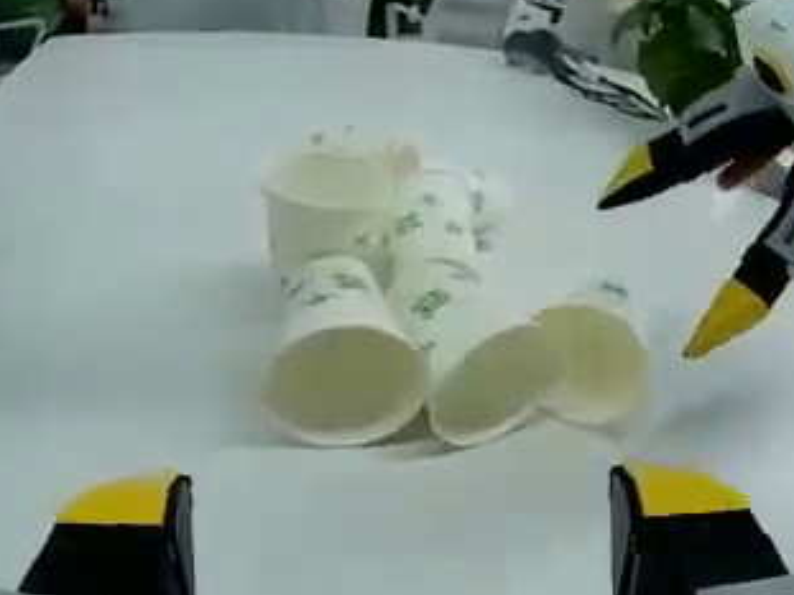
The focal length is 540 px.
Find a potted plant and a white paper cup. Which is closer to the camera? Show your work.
Potted plant: pixel (680, 24), depth: about 70.9 cm
White paper cup: pixel (494, 369), depth: about 24.0 cm
Depths: 24.0 < 70.9
Answer: white paper cup
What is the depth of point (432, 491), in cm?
23.2
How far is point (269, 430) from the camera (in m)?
0.248
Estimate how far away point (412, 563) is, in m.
0.197
